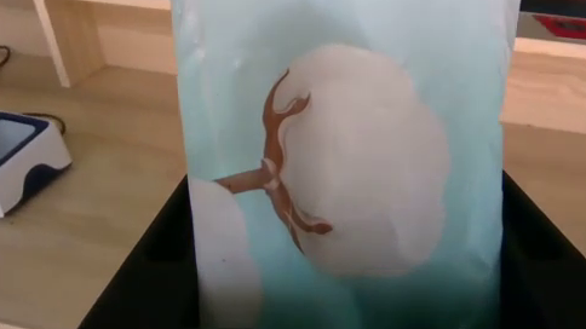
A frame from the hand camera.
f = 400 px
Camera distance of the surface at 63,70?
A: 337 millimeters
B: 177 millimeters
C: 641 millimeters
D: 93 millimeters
C: 641 millimeters

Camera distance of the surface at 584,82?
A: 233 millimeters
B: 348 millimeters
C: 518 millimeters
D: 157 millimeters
C: 518 millimeters

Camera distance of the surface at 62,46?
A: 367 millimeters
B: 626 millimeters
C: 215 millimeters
B: 626 millimeters

